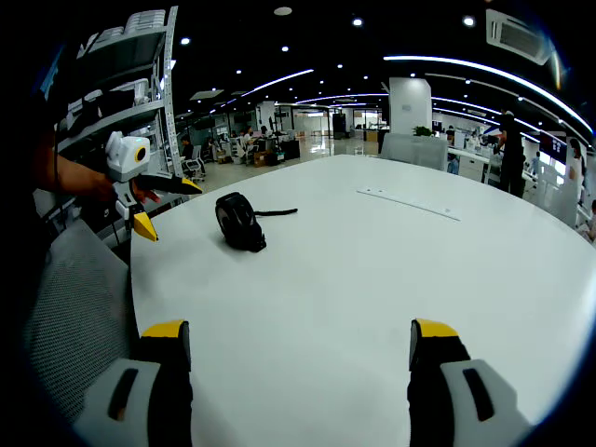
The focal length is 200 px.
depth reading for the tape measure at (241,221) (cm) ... 30.3
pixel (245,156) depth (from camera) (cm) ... 483.5
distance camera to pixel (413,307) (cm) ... 19.1
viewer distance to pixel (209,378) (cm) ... 13.4
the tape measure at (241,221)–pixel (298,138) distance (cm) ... 557.5
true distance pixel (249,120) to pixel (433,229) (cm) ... 640.9
